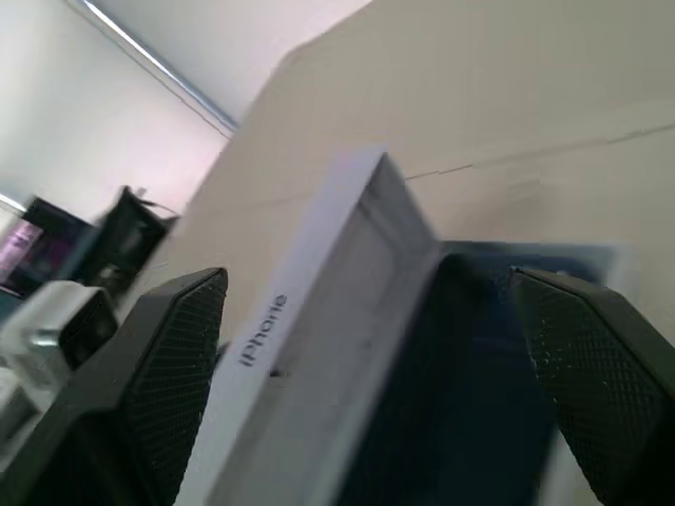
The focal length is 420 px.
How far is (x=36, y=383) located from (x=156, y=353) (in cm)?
17.4

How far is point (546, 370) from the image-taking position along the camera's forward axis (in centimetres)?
8.4

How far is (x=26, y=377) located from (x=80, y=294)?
44 millimetres

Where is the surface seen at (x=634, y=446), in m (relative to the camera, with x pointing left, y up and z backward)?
(-0.044, -0.029, -0.060)

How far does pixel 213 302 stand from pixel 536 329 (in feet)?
0.228

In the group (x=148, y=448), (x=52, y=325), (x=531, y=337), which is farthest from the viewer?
(x=52, y=325)

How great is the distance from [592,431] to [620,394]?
0.011 m

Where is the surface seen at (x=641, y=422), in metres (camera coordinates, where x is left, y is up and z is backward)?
(-0.045, -0.024, -0.059)

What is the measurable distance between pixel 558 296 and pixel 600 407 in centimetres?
2.1

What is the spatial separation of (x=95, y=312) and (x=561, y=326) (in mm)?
198

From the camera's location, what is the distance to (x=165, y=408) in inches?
2.49

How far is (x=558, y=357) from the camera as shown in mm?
80

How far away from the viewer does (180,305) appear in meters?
0.071

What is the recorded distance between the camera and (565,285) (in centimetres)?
7.9

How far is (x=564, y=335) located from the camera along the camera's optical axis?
78mm

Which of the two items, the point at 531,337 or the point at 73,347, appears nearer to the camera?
the point at 531,337

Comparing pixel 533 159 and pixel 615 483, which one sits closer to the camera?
pixel 615 483

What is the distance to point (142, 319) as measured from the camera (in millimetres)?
68

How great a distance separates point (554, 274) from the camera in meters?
0.087

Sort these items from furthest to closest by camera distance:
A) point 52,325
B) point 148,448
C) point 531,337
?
point 52,325
point 531,337
point 148,448

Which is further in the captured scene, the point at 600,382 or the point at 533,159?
the point at 533,159

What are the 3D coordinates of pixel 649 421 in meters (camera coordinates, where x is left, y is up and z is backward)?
(-0.045, -0.024, -0.058)

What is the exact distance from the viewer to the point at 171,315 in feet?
0.224
